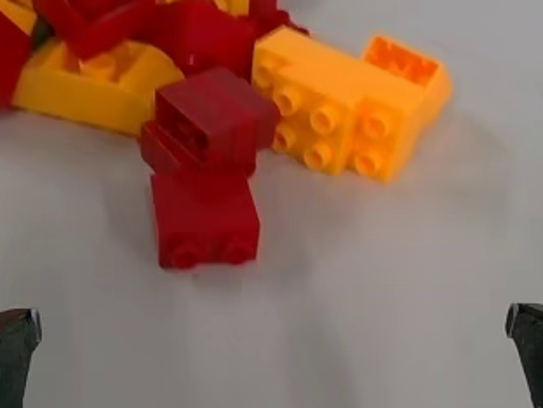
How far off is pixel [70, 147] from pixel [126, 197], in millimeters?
About 32 mm.

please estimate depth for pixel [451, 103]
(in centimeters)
About 29.4 cm.

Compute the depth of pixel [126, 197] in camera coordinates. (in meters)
About 0.223 m.

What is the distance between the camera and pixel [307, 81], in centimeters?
About 23.1 cm.

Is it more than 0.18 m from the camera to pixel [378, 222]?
Yes.

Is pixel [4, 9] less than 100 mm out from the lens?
No.

